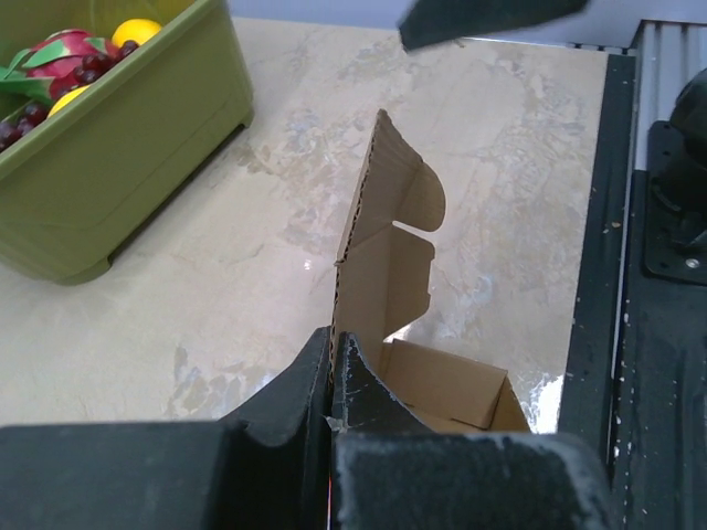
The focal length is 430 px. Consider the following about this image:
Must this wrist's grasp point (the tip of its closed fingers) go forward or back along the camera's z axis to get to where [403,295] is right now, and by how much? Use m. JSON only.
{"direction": "forward", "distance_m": 0.168}

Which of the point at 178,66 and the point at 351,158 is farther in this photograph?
the point at 351,158

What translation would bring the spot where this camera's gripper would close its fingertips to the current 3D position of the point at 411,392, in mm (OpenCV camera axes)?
(47, 70, 179)

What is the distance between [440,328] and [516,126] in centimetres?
27.3

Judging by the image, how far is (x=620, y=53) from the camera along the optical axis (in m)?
0.570

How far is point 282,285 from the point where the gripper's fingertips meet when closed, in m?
0.291

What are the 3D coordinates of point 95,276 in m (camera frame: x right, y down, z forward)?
(-0.286, 0.009, 0.460)

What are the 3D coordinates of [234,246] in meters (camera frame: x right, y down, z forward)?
(-0.135, -0.023, 0.461)

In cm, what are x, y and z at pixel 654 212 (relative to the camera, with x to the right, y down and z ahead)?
(28.4, -5.4, 41.1)

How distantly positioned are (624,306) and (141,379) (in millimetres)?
441

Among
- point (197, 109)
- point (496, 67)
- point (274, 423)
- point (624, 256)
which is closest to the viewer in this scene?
point (274, 423)

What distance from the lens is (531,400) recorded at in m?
0.347

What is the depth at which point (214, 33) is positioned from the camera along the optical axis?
1.439ft

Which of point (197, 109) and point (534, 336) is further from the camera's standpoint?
point (197, 109)

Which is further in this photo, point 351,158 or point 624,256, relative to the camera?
point 351,158

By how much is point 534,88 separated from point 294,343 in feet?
1.400

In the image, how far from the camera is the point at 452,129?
0.512m

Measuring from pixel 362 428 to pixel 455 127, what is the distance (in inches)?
19.55

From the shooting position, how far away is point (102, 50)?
0.503 m

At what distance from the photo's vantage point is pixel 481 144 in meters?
0.495

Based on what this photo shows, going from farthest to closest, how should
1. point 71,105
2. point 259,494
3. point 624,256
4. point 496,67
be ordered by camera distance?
point 496,67
point 624,256
point 71,105
point 259,494

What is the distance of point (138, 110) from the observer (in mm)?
401

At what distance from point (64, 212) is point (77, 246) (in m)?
0.043

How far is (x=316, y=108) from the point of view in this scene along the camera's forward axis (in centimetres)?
56.2

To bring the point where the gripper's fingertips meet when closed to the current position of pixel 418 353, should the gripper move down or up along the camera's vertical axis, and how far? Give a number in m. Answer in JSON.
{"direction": "down", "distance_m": 0.040}

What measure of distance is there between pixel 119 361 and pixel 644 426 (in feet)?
1.491

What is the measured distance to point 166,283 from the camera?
44.8cm
